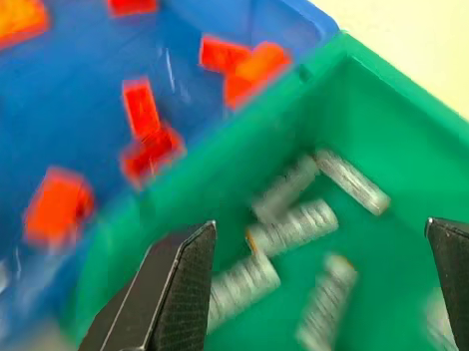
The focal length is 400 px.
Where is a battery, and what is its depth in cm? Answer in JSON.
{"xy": [332, 167], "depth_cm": 22.8}
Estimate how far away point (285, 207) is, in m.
0.221
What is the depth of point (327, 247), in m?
0.215
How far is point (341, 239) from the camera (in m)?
0.217
